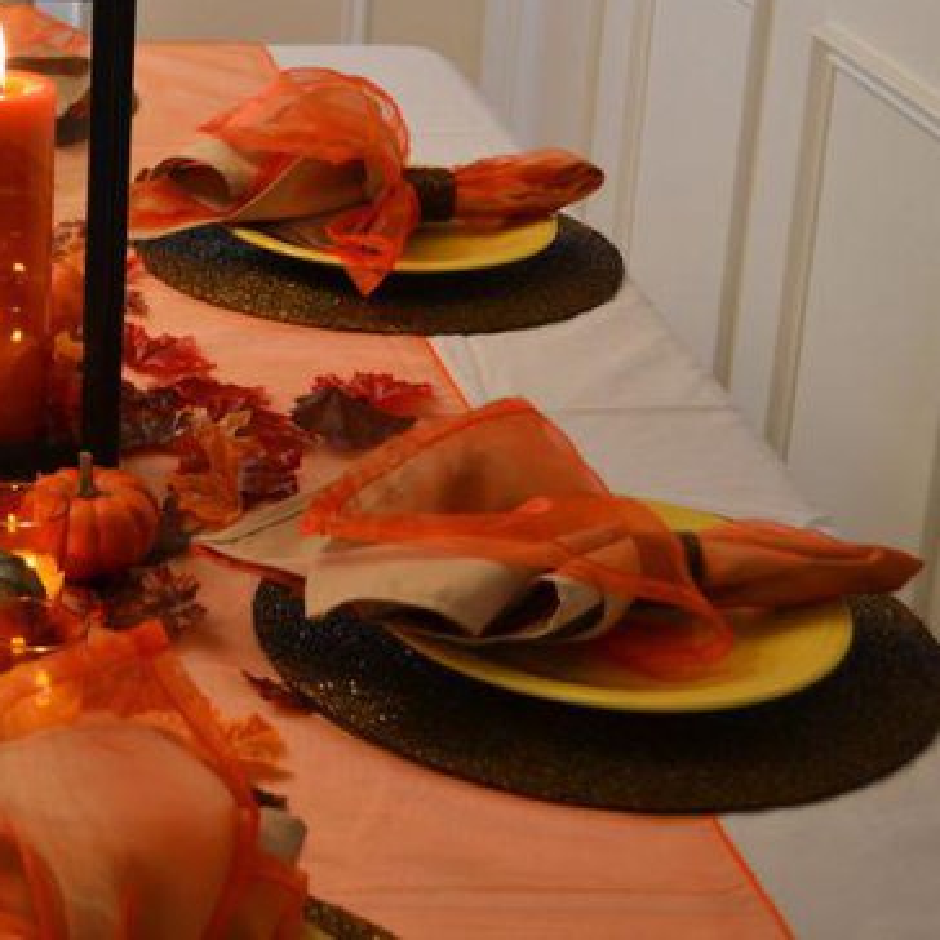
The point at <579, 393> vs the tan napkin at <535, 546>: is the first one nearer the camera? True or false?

False

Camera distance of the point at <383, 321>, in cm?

268.1 cm

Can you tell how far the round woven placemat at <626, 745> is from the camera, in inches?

81.5 in

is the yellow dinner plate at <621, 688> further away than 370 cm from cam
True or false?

False

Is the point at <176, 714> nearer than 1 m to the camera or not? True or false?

False

